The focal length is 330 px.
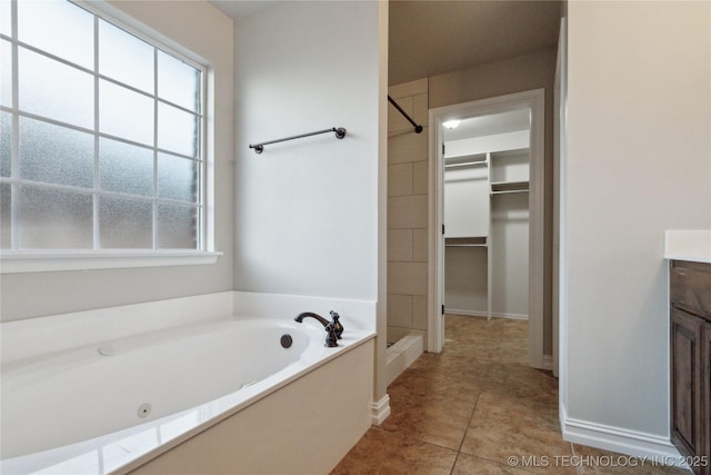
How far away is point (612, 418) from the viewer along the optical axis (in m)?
1.44

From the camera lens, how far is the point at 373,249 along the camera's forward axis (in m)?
1.67

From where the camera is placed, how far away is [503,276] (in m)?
4.21

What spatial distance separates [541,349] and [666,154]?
5.20 feet

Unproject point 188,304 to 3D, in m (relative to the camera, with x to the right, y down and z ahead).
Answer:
(-0.95, 0.38, 1.86)

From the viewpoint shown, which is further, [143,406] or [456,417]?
[456,417]

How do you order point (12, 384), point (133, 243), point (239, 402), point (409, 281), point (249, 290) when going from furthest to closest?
1. point (409, 281)
2. point (249, 290)
3. point (133, 243)
4. point (12, 384)
5. point (239, 402)

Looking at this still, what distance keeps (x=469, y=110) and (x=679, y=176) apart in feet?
5.30

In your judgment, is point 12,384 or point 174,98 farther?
point 174,98

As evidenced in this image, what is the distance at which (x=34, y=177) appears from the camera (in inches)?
53.6

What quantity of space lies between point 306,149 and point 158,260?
0.99 metres

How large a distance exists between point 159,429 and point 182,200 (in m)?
1.49

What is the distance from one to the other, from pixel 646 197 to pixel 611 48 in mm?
677

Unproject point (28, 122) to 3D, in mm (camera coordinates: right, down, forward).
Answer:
(-1350, -472, 1351)

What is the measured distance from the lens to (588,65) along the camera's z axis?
1492 millimetres

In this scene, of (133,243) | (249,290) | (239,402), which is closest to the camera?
(239,402)

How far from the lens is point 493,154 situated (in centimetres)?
415

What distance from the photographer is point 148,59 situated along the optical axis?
179cm

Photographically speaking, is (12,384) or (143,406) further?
(143,406)

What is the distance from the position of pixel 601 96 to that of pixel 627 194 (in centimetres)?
45

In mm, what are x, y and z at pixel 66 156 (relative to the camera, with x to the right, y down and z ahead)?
(-1288, -361, 1456)

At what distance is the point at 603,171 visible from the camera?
1466 mm

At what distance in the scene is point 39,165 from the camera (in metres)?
1.38
